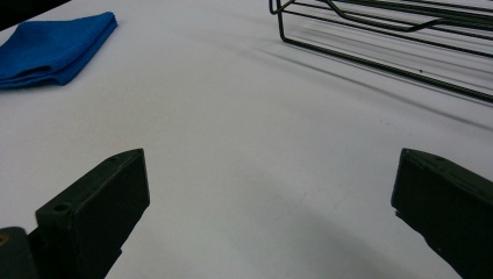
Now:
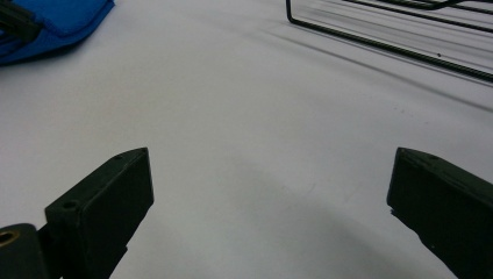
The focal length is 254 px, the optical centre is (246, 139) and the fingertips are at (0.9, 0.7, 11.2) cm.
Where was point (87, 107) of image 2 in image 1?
[89, 123]
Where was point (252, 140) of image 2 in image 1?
[248, 151]
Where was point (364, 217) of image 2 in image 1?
[353, 225]
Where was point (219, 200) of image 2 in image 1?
[215, 209]
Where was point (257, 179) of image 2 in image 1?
[252, 189]
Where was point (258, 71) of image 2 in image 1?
[253, 87]
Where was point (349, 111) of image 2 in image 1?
[338, 124]
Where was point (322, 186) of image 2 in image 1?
[313, 195]
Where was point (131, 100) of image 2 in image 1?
[132, 115]
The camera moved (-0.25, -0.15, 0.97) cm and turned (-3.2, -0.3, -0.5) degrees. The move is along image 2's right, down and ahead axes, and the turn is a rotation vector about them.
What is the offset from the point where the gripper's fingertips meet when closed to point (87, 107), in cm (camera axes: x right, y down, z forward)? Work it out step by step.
Match in image 1: (89, 123)
Lens distortion: small
Without the rotation = (89, 123) rotated by (3.2, 0.3, 0.5) degrees = (90, 107)
Shift in x = 90 − 87 = 3 px, too small to triangulate
Depth ≈ 23.0 cm
Right of the camera ≈ -14.6 cm
Down from the camera ≈ -2.9 cm
Offset = (right, down, depth) − fingertips = (-14.6, -2.9, 23.0) − (0.9, 0.7, 11.2) = (-15.5, -3.6, 11.8) cm
Would closing now pinch that exact spot? no
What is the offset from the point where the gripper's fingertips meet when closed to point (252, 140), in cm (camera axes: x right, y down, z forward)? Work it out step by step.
Match in image 1: (248, 151)
Lens distortion: small
Without the rotation = (248, 151) rotated by (3.2, 0.3, 0.5) degrees = (249, 137)
Shift in x = 249 − 252 = -3 px, too small to triangulate
Depth ≈ 17.4 cm
Right of the camera = (x − centre x) × depth / focal length = (252 − 246) × 17.4 / 254 = 0.4 cm
Down from the camera = (y − centre y) × depth / focal length = (140 − 139) × 17.4 / 254 = 0.1 cm
Offset = (right, down, depth) − fingertips = (0.4, 0.1, 17.4) − (0.9, 0.7, 11.2) = (-0.5, -0.6, 6.2) cm
Would closing now pinch that exact spot? no
